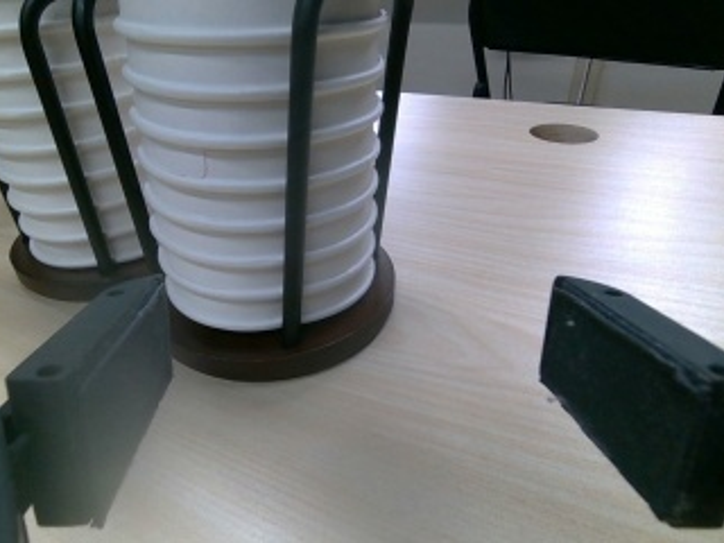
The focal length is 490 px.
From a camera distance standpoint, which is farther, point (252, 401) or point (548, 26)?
point (548, 26)

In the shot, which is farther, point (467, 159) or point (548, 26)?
point (548, 26)

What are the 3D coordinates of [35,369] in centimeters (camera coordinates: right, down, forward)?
(-4.6, 1.4, 6.4)

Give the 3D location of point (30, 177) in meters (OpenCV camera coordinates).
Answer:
(-0.138, -0.039, 0.191)

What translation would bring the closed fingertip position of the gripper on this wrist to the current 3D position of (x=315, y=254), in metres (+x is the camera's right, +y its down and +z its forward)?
(-0.013, -0.014, 0.052)

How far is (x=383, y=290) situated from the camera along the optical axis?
0.204 metres

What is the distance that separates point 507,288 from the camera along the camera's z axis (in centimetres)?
22.8

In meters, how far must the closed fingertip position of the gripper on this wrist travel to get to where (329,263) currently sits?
0.060

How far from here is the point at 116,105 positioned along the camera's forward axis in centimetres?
16.0

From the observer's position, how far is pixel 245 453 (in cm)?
15.1

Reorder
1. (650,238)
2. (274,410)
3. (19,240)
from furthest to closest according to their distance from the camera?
(650,238) > (19,240) > (274,410)

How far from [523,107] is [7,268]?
1.420ft

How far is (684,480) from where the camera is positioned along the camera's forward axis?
0.072 metres

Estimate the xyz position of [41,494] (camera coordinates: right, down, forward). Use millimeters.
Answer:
(-45, 32, 65)

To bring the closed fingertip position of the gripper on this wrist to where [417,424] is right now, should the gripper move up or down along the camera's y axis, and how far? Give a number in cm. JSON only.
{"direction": "down", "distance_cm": 4.2}

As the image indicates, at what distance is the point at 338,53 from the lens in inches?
5.39

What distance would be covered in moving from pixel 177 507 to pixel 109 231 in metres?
0.129

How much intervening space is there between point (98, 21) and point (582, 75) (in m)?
1.485

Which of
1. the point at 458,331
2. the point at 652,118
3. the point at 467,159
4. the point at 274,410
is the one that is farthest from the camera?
the point at 652,118

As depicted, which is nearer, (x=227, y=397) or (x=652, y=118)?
(x=227, y=397)

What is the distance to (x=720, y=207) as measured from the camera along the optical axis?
298 millimetres

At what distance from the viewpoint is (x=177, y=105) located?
5.37 inches

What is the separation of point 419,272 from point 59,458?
7.46 inches

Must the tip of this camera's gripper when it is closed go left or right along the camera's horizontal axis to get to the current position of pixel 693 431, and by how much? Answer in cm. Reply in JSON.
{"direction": "right", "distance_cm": 4.7}

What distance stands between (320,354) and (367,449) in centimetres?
3.8

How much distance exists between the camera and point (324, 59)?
0.135 m

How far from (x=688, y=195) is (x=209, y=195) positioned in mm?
292
